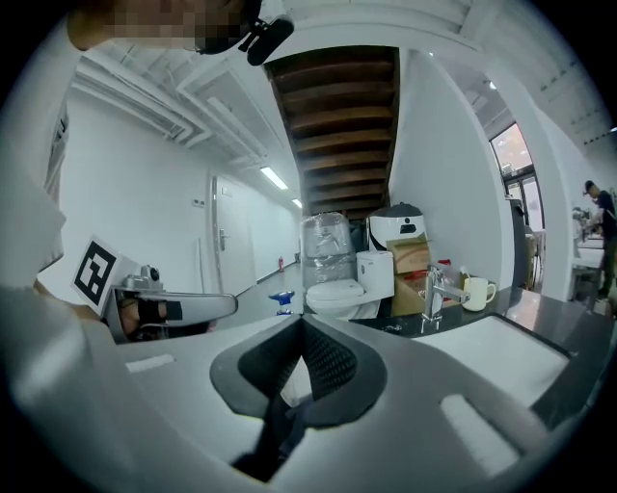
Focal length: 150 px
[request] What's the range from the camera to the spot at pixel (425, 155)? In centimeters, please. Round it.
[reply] 103
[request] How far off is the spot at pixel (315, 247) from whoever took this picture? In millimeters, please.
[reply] 1431
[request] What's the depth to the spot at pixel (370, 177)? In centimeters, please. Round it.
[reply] 186
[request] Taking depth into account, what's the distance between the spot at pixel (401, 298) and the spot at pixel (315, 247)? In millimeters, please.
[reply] 865
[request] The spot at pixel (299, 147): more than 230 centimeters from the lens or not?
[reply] no
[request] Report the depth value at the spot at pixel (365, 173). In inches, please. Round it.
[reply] 73
